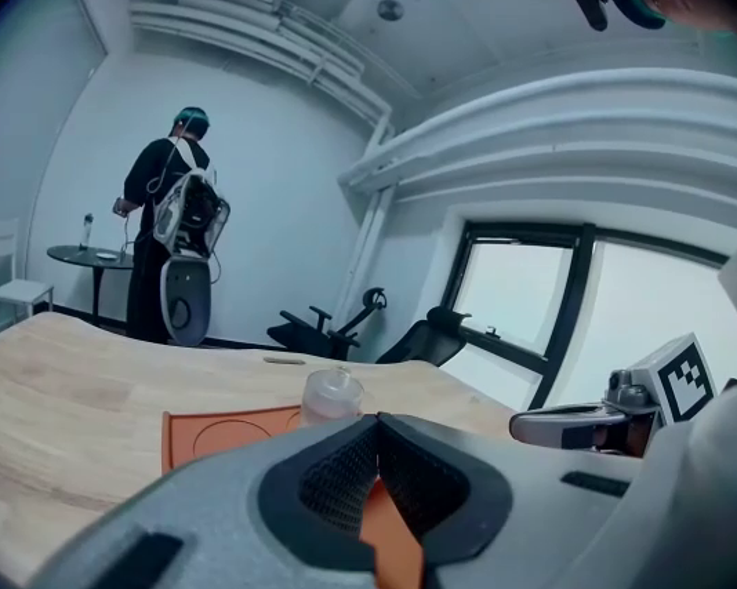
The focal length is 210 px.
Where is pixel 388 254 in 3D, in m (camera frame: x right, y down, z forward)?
(0.184, -0.370, 1.908)

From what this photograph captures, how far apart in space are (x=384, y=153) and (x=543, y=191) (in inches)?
42.60

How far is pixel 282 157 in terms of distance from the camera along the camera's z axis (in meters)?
1.699

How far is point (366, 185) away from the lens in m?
1.958

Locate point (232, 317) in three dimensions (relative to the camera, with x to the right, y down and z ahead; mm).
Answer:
(-1265, 202, 1733)

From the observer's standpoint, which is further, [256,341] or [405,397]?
[256,341]

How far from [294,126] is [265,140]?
327mm

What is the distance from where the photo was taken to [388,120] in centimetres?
169.8

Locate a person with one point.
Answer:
(149,173)

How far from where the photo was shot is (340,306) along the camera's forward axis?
1.921 m

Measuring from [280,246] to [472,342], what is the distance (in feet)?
5.988

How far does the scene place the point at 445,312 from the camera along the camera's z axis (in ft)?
4.191

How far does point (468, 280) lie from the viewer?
1.562 metres

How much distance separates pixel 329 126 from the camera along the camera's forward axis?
186.3cm

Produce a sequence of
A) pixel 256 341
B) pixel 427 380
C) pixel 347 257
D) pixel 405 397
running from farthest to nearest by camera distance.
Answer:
pixel 347 257 > pixel 256 341 > pixel 427 380 > pixel 405 397

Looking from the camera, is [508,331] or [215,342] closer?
[508,331]

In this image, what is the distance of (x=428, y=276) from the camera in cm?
149.0

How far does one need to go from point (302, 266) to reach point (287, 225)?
1.387ft
